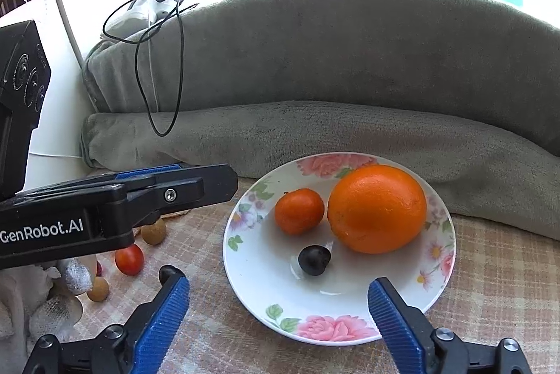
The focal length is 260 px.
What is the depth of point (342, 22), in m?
0.182
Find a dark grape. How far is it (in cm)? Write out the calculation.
Position in the image: (314, 261)
Edge pixels: (305, 274), (321, 245)
Size in the image = √((321 − 305)² + (274 − 245)²) = 33 px
Physical size ≈ 2.4 cm
Distance = focal length × physical size ÷ size in the image = 260 × 2.4 ÷ 33 = 18.9 cm
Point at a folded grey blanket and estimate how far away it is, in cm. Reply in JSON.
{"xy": [360, 81], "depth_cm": 21.7}
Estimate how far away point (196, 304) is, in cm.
20.3
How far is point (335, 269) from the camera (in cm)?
19.5
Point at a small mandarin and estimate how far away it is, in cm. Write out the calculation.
Position in the image: (299, 211)
Edge pixels: (292, 191), (304, 232)
Size in the image = √((304 − 292)² + (232 − 191)²) = 43 px
Physical size ≈ 3.4 cm
Distance = focal length × physical size ÷ size in the image = 260 × 3.4 ÷ 43 = 20.6 cm
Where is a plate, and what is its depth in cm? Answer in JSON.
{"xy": [319, 330], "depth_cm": 14.4}
